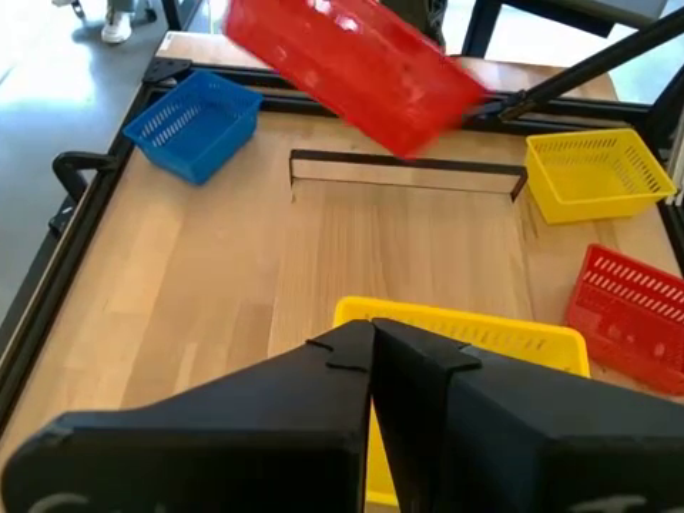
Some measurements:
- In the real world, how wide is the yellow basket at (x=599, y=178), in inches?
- 6.8 inches
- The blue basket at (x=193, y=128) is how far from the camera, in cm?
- 68.5 centimeters
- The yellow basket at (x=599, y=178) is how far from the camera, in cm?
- 65.8 centimeters
